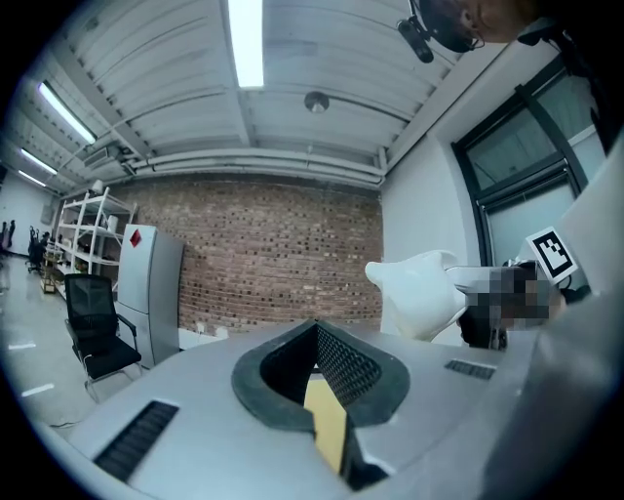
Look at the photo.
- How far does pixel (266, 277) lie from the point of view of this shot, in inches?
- The camera is 63.4 inches from pixel (266, 277).
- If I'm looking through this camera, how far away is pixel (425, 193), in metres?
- The depth is 1.214 metres.
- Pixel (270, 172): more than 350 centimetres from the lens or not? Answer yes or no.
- no
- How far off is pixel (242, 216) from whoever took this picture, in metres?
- I'd estimate 1.681 metres.
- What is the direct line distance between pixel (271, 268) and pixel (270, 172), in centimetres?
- Around 125.0 centimetres, point to point.
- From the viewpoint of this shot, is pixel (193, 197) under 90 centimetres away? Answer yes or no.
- no
